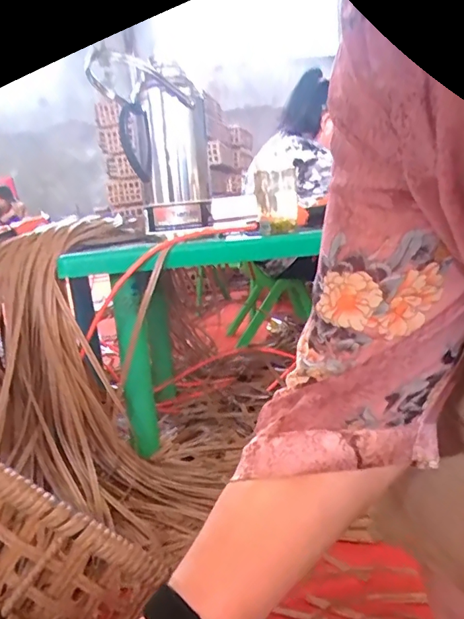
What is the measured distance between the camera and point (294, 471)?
30.2cm

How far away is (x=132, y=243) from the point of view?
1.10 meters

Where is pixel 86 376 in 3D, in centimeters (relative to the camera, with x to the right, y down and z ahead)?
(-27.8, 12.8, 94.6)

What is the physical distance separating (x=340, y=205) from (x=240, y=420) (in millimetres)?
1010

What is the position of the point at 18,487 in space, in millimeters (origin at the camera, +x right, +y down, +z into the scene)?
(-170, 141, 394)

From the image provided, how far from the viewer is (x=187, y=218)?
3.509ft

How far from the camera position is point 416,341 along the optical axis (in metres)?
0.27

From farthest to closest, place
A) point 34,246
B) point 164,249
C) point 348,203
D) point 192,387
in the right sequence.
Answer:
1. point 192,387
2. point 34,246
3. point 164,249
4. point 348,203

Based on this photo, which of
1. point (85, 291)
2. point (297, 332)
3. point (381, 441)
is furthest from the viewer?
point (297, 332)

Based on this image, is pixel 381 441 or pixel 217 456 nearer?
pixel 381 441

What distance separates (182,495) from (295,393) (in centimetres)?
69.4

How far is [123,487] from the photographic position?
3.036ft

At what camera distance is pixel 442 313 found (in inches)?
10.68

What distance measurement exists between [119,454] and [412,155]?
866mm

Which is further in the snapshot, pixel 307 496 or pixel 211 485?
pixel 211 485

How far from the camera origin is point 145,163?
3.541 feet

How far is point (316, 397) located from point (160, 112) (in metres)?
0.91

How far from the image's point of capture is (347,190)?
9.86 inches

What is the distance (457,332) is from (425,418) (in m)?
0.06

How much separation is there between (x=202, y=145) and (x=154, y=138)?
10.6cm

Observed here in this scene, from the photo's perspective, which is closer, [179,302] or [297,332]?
[179,302]

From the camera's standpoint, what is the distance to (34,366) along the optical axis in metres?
0.96

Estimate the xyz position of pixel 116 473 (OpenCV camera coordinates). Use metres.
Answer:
(-0.217, 0.309, 0.932)
